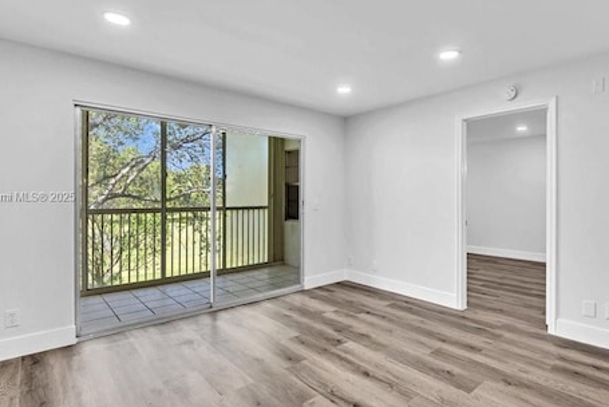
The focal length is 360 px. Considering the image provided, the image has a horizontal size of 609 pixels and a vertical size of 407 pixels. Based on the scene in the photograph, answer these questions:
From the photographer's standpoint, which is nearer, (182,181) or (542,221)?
(182,181)

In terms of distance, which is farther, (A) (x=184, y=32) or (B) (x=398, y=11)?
(A) (x=184, y=32)

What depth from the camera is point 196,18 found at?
8.06ft

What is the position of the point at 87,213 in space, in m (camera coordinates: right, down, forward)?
(-2.68, 0.12, 4.75)

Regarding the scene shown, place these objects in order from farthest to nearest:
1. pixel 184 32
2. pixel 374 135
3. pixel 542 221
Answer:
pixel 542 221 > pixel 374 135 > pixel 184 32

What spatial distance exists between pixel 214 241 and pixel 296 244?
235 centimetres

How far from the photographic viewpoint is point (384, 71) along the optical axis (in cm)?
334

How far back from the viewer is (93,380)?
8.36ft

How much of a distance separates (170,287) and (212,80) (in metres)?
2.85

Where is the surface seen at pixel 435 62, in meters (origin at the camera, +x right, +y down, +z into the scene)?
(1.17, -1.25, 3.07)

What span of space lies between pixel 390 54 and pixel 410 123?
61.4 inches

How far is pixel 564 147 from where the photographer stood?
297 centimetres

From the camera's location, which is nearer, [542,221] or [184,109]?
[184,109]

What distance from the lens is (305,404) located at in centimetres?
216

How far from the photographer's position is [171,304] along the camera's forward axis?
4231 millimetres

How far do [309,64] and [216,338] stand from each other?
255cm

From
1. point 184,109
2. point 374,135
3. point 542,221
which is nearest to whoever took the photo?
point 184,109

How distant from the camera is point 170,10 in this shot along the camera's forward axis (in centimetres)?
236

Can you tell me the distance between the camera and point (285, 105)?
460 cm

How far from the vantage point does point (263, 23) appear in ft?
8.15

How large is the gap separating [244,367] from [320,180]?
2.83m

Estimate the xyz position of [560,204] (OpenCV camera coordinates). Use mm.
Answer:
(2278, 5, 3011)

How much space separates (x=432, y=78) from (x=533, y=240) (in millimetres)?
4867
